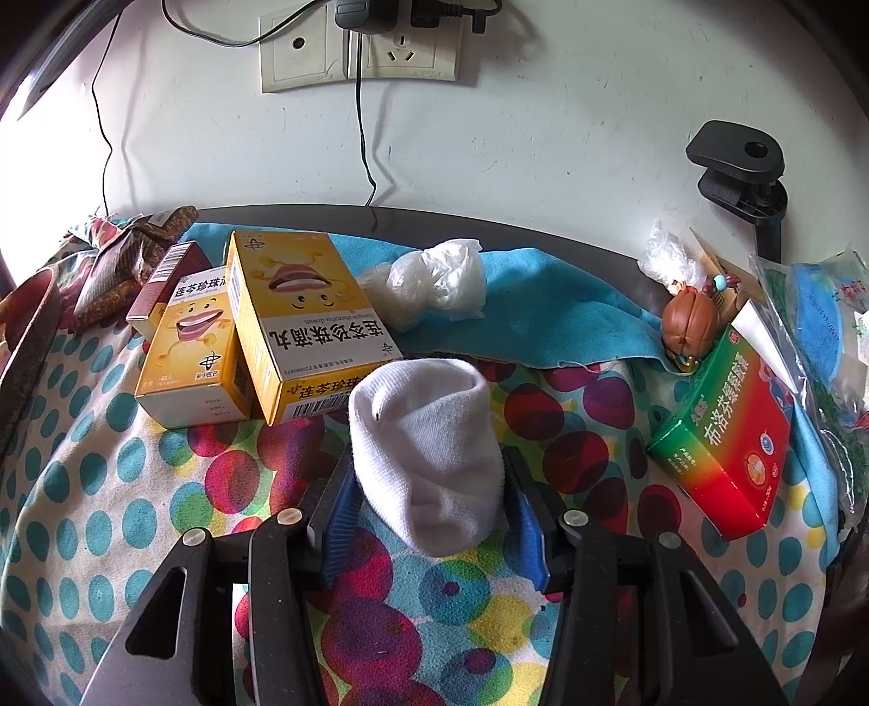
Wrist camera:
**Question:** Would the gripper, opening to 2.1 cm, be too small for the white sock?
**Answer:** Yes.

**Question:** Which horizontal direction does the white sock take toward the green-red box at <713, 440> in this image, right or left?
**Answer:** Right.

